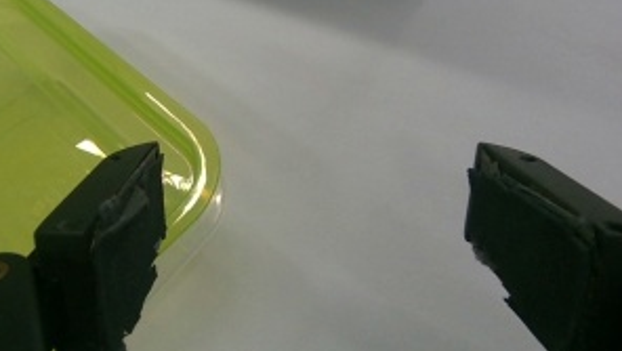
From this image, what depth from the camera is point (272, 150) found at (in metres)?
0.191

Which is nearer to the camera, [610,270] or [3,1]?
[610,270]

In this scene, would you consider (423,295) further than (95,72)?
No

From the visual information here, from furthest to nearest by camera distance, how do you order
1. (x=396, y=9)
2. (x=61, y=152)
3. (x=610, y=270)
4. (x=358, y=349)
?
1. (x=396, y=9)
2. (x=61, y=152)
3. (x=358, y=349)
4. (x=610, y=270)

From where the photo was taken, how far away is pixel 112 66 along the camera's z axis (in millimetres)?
204

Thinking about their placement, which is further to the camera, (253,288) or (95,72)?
(95,72)

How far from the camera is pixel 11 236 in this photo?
0.577 feet

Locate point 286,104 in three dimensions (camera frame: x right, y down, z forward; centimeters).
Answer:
(-1.1, -3.2, 20.2)

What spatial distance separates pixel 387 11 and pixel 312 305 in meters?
0.145

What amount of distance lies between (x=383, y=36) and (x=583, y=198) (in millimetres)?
156

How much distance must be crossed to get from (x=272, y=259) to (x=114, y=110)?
4.01 inches

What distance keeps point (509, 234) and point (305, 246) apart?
9.5 cm

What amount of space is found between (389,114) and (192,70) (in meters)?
0.094

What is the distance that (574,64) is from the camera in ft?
0.679

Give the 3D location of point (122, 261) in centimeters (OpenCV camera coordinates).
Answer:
(-3.1, 1.4, 7.5)

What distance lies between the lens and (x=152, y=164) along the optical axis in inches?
3.58

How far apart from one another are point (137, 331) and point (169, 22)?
150mm

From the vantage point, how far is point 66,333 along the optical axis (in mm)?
68

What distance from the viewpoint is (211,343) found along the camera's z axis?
15.9 cm

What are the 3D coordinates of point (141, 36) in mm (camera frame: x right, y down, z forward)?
(-86, -70, 222)

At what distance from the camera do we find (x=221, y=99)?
0.204 meters

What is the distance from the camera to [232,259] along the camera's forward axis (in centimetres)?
17.1

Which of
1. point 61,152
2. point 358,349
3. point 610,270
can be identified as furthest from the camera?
point 61,152
